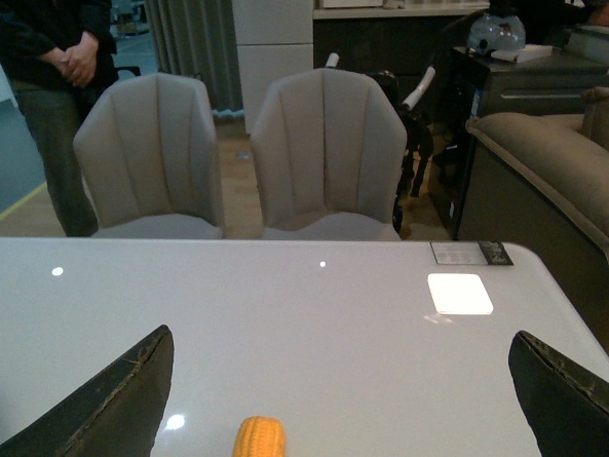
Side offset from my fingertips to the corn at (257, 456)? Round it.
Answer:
5 cm to the left.
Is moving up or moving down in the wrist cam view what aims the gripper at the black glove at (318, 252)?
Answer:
I don't see the black glove anywhere in the frame.
